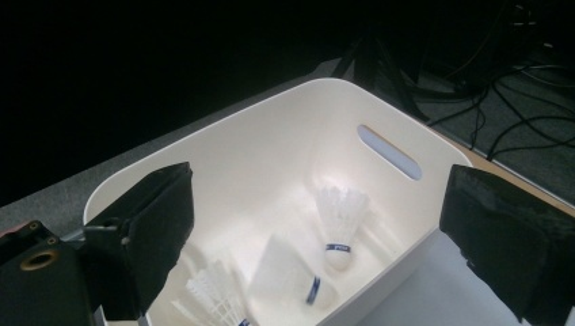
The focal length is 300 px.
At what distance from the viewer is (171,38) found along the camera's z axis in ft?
3.614

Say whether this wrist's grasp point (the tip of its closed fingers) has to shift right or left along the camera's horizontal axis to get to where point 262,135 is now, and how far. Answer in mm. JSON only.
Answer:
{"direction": "left", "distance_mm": 34}

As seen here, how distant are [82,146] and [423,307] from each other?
1298 mm

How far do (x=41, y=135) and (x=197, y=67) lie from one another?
61.6 cm

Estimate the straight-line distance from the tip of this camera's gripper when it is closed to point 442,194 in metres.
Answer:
0.190

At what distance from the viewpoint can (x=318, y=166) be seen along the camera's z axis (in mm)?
377

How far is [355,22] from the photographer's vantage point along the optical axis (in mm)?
1528

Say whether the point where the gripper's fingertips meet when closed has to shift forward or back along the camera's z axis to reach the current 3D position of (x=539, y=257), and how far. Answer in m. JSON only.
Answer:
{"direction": "back", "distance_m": 0.054}

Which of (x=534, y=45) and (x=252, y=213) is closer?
(x=252, y=213)

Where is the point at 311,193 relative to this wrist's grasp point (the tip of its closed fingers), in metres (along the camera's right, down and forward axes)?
(0.023, 0.034, 0.272)

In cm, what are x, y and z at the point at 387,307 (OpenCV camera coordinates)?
(9.9, 14.3, 28.8)

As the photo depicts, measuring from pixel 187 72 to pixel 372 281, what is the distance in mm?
1224

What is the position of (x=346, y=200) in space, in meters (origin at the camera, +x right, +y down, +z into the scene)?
(0.074, 0.047, 0.364)

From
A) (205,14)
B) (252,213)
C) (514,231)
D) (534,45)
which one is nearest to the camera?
(514,231)

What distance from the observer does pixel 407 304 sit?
0.288m

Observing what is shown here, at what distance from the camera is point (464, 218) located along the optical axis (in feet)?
0.261

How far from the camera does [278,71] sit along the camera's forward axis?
57.87 inches

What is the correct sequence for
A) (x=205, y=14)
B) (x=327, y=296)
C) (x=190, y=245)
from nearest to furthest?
(x=327, y=296) < (x=190, y=245) < (x=205, y=14)

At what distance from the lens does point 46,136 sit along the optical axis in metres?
1.063

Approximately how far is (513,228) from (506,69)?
1.894 metres

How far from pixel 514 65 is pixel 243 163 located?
185.9 centimetres

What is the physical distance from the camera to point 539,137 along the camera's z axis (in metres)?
1.240

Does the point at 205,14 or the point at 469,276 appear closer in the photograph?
the point at 469,276

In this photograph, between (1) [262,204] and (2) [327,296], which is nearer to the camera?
(2) [327,296]

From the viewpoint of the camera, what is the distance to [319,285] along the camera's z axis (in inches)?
11.94

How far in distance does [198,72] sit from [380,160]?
1.112 meters

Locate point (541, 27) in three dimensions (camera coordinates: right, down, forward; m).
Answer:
(1.265, -0.667, 1.456)
